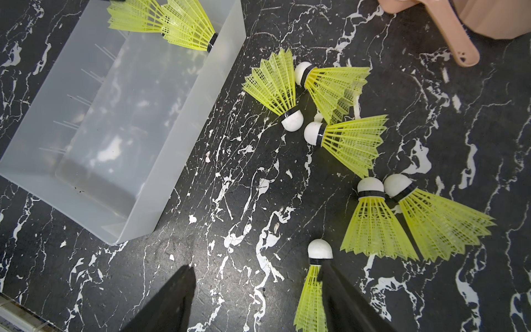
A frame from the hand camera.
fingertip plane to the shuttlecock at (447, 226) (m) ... 0.069
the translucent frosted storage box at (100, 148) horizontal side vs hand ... left
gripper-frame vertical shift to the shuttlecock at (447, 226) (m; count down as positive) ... 0.033
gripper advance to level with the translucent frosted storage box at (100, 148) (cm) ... 18.1
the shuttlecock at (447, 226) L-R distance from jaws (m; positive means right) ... 0.173
